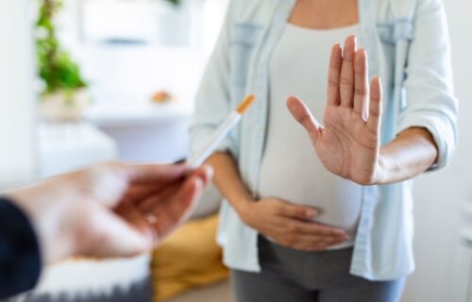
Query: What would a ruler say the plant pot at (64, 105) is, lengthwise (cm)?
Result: Around 19.8 cm long.
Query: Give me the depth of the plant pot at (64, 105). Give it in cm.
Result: It's 276.0 cm away.
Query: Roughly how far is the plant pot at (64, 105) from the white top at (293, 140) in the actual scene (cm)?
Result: Just about 173.5 cm.
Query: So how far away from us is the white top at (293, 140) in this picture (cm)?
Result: Somewhere near 122.7 cm.
